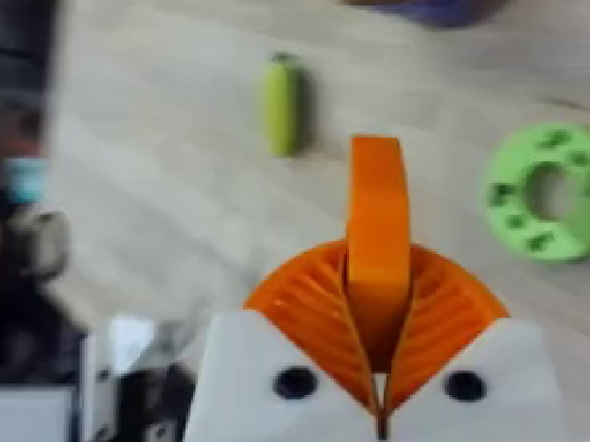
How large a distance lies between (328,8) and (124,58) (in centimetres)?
36.3

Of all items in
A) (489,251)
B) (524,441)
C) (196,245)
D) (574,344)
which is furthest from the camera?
(196,245)

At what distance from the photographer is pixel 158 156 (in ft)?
2.377

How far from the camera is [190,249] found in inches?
26.36

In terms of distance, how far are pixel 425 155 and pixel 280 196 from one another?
0.547 ft

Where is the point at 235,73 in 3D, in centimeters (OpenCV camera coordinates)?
(-6.0, -15.2, 61.9)

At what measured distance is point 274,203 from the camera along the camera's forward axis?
57.1 cm

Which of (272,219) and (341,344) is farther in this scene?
(272,219)

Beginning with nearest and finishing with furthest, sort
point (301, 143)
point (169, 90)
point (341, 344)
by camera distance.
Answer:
1. point (341, 344)
2. point (301, 143)
3. point (169, 90)

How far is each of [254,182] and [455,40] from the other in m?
0.248

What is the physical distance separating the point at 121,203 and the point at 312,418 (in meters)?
0.703

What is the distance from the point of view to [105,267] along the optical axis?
807 mm

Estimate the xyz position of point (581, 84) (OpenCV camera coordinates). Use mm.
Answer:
(182, -88, 358)

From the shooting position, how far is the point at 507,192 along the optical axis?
1.238 feet

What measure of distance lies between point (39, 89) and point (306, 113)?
220.3 cm

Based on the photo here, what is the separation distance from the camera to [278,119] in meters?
0.529

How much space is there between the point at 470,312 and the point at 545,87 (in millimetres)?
271

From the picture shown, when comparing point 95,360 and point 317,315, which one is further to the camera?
point 95,360

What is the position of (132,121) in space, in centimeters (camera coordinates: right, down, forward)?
(-20.2, -12.5, 77.1)

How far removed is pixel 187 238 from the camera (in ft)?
2.208

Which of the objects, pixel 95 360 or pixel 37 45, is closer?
pixel 95 360

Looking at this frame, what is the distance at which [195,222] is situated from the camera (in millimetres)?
664

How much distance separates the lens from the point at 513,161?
0.368 meters
